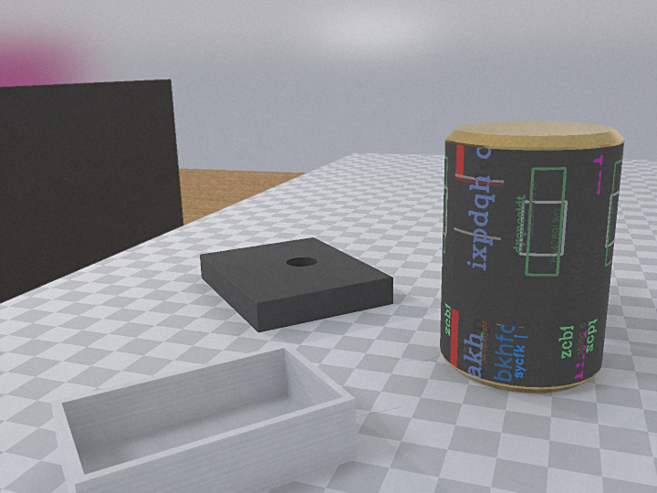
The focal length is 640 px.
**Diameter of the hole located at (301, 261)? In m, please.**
~0.020 m.

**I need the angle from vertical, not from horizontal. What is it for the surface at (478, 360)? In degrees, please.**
~0°.

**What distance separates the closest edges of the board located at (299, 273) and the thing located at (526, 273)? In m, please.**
~0.057 m.

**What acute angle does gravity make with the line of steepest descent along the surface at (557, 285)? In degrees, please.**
~0°.

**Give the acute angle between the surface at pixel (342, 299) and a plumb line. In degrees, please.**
~0°.

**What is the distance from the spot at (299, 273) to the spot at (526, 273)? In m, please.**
~0.163 m.

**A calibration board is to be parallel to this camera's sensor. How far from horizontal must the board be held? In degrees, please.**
~74°.

